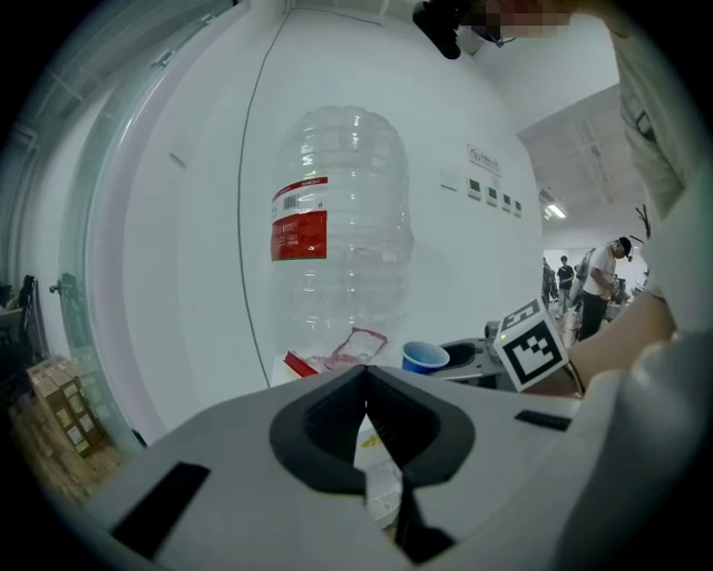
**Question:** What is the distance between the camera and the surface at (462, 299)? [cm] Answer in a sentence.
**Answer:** The surface at (462, 299) sits 64.9 centimetres from the camera.

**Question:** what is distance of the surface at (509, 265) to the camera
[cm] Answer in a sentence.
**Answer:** Along the camera's viewing axis, the surface at (509, 265) is 71.4 centimetres out.

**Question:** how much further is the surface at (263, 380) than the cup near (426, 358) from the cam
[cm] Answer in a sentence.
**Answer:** The difference in camera distance, the surface at (263, 380) minus the cup near (426, 358), is 23.7 centimetres.

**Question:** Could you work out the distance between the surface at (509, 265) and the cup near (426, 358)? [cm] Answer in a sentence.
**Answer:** The straight-line distance between the surface at (509, 265) and the cup near (426, 358) is 86.9 centimetres.

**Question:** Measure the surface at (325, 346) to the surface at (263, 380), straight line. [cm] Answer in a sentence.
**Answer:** Going straight from the surface at (325, 346) to the surface at (263, 380) covers 43.9 centimetres.

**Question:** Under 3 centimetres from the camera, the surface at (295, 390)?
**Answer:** Nope

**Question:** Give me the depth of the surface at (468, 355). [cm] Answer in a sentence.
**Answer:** In camera coordinates, the surface at (468, 355) has a depth of 22.2 centimetres.

